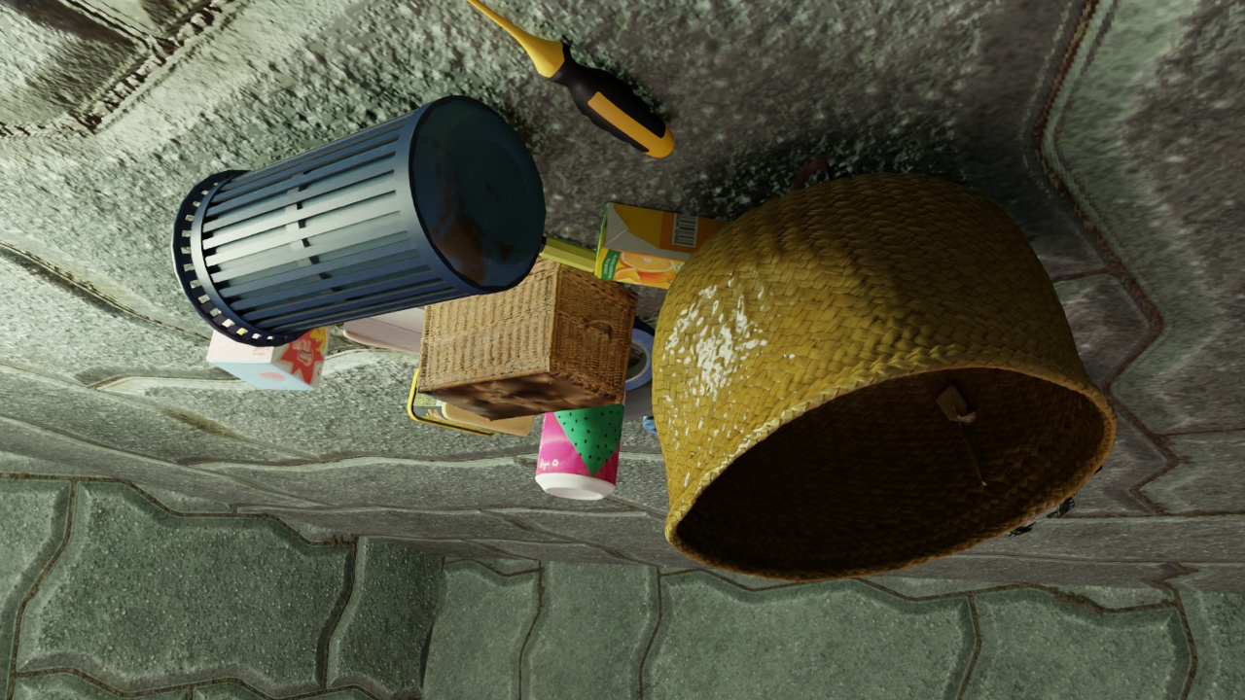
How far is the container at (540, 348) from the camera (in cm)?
85.9
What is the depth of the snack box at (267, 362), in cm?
95.0
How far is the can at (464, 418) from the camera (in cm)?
111.4
